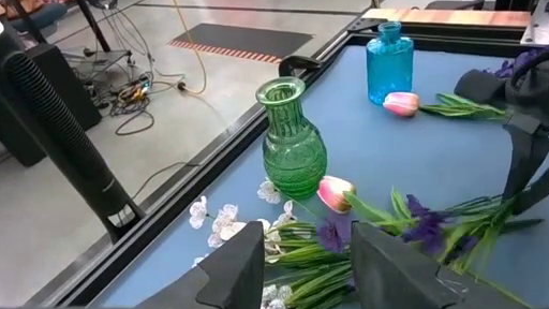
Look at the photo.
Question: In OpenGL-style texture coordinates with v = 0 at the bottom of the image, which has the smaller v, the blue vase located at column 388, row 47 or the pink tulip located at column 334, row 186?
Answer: The pink tulip.

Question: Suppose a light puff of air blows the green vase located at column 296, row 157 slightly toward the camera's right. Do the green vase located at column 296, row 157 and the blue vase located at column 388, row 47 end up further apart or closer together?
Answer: Closer together.

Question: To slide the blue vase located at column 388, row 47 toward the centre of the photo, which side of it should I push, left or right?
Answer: Right.

